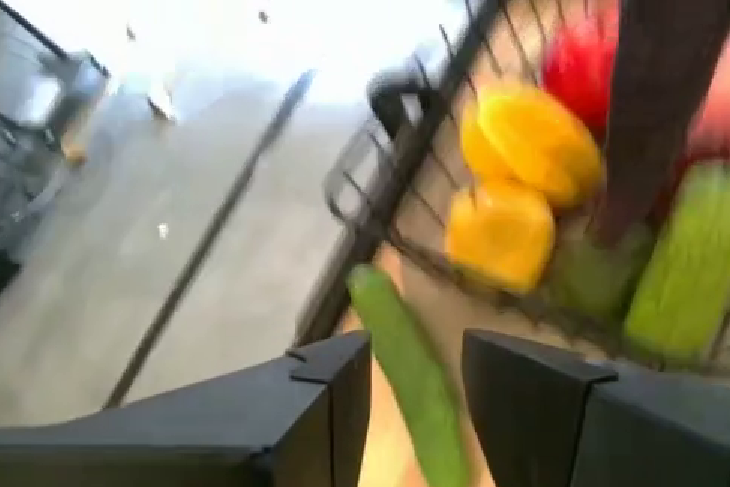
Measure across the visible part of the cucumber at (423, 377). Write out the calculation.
Actual size ≈ 3.6 cm
Endpoints: (392, 390), (444, 369)
Apparent size = sqrt((444 - 392)^2 + (390 - 369)^2) = 56 px
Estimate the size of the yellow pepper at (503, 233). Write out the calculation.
Actual size ≈ 6.7 cm
Endpoints: (450, 214), (550, 250)
Apparent size = sqrt((550 - 450)^2 + (250 - 214)^2) = 106 px
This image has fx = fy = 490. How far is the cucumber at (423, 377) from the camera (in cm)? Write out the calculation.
Distance from the camera = focal length * actual size / apparent size = 490 * 3.6 / 56 = 31.5 cm
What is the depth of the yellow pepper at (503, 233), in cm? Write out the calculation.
Distance from the camera = focal length * actual size / apparent size = 490 * 6.7 / 106 = 31.0 cm
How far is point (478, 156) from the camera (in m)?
0.326
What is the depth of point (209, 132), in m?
2.059
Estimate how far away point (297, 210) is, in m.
1.626
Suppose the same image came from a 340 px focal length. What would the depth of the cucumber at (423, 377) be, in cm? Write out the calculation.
Distance from the camera = focal length * actual size / apparent size = 340 * 3.6 / 56 = 21.9 cm
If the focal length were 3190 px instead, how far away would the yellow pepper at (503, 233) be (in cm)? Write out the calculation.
Distance from the camera = focal length * actual size / apparent size = 3190 * 6.7 / 106 = 201.6 cm
